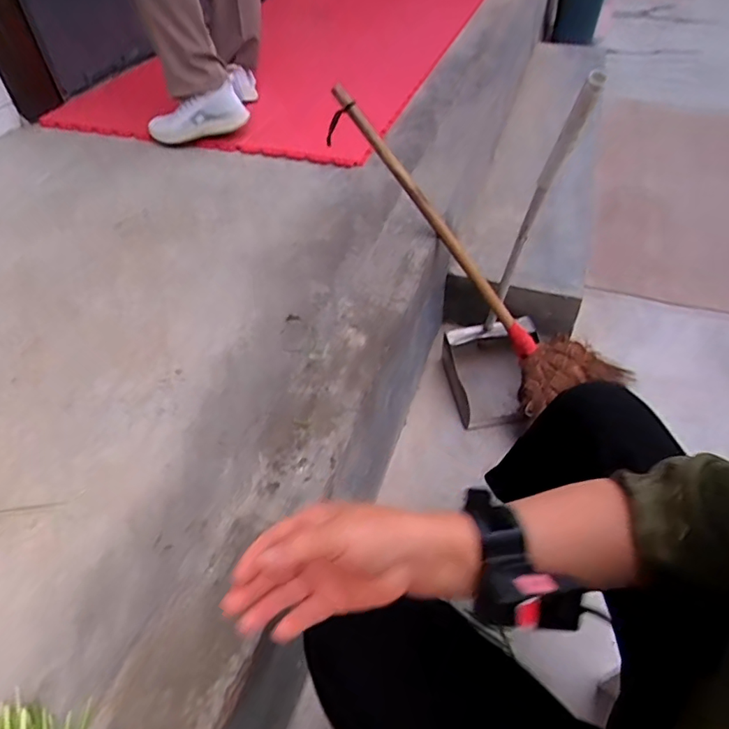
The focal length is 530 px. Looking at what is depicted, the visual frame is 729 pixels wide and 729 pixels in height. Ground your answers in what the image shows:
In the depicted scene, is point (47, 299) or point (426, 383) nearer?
point (47, 299)

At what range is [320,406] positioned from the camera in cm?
73.1

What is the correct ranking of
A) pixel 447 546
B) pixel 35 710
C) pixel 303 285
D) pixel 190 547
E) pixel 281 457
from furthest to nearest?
pixel 303 285 > pixel 281 457 > pixel 190 547 > pixel 35 710 > pixel 447 546

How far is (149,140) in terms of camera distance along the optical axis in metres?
1.362

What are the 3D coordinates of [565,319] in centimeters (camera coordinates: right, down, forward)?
(47.5, -10.6, 123.9)

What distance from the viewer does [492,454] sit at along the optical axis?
1068mm

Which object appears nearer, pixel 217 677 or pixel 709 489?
pixel 709 489

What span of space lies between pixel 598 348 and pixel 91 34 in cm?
174.4

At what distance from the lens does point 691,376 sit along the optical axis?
128.2 cm

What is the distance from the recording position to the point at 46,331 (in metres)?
0.851

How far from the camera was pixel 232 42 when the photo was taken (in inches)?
57.29

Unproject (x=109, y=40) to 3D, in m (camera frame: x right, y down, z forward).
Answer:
(-0.799, -1.015, 1.650)

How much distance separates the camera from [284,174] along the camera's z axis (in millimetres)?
1161

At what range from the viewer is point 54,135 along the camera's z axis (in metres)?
1.423

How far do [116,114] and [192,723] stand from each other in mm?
1520

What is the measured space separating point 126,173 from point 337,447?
3.154ft

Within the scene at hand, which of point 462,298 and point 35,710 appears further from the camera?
point 462,298

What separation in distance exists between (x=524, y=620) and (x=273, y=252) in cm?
82.3

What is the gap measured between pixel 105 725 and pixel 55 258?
0.837 metres

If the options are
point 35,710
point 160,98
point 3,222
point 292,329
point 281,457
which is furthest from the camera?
point 160,98

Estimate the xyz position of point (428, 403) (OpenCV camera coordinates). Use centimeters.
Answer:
(13.9, 8.4, 114.6)

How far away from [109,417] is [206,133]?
0.878 m

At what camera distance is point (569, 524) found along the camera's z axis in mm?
370
